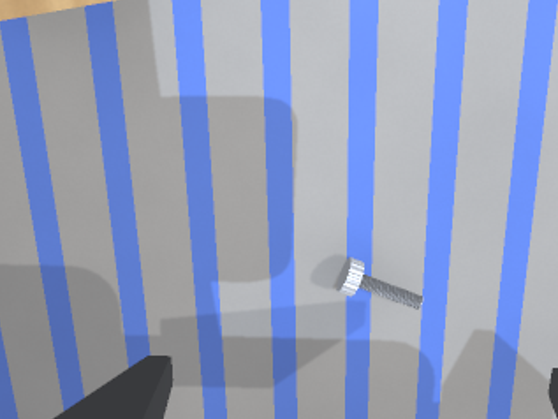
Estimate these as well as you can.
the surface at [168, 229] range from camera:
186 mm.
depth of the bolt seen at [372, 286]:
183 mm.
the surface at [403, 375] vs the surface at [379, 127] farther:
The surface at [403, 375].
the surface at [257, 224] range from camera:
184 mm.
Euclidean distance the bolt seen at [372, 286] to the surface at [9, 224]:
96 mm.
